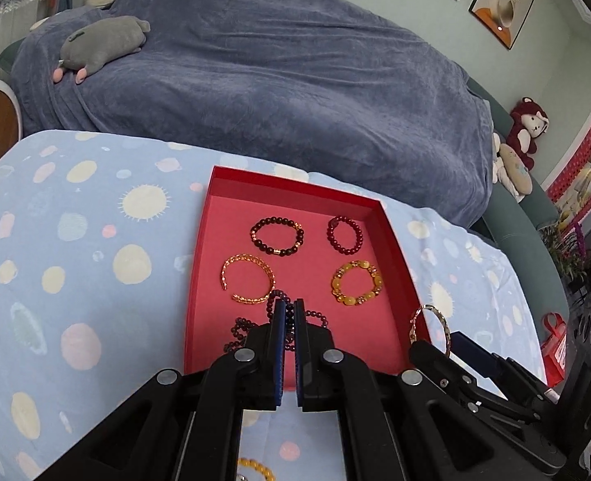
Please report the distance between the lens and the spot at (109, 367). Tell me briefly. Around 6.1 in.
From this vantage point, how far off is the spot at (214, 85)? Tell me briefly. Its depth is about 26.2 in.
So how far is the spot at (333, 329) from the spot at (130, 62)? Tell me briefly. Around 42.4 in, point to point.
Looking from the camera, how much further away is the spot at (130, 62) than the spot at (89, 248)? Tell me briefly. Depth difference is 16.1 in.
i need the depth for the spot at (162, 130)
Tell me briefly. 26.3 in.
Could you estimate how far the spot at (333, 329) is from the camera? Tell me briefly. Close to 10.1 in.
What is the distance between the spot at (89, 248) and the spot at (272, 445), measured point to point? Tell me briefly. My estimate is 10.7 in.
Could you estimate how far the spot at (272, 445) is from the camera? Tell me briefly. Its depth is about 6.5 in.
